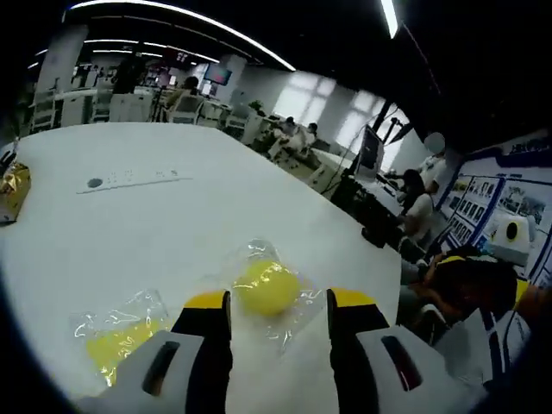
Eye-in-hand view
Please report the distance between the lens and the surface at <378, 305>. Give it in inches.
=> 11.6
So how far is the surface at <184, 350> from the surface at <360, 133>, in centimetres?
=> 501.6
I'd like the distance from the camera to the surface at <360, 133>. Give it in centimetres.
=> 414.3
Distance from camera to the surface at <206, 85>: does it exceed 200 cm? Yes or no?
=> Yes
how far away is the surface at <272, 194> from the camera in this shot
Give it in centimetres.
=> 53.3
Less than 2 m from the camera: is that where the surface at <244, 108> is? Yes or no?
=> No
